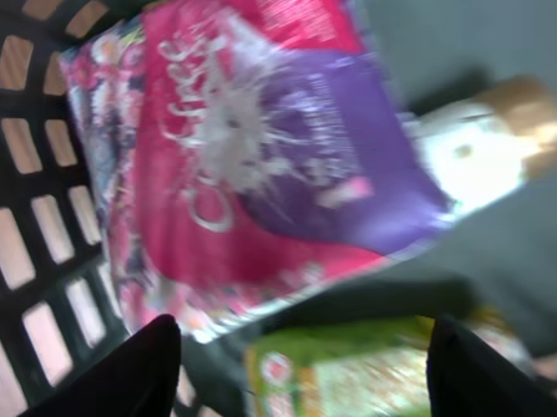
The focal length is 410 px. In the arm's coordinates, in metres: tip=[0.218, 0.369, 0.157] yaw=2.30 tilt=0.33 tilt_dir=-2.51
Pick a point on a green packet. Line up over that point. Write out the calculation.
Green packet: at (343, 369)
Spot straight below the gripper: (290, 274)
Gap right in the image: about 0.025 m
Gap up in the image: about -0.057 m
Image right, in the arm's axes = (cos(yaw), sin(yaw)) = (cos(2.30), sin(2.30)) = (-0.666, 0.746)
Image up, in the arm's axes = (-sin(yaw), cos(yaw)) = (-0.746, -0.666)
Move = gap right * image right + gap up * image up = 0.025 * (-0.666, 0.746) + (-0.057) * (-0.746, -0.666) = (0.026, 0.057) m
Goal = tip + move = (0.218, 0.369) + (0.026, 0.057) = (0.244, 0.426) m
Length of the move = sqrt(0.026^2 + 0.057^2) = 0.063 m
Lined up before moving (within 0.02 m)? 0.063 >= 0.02, so no
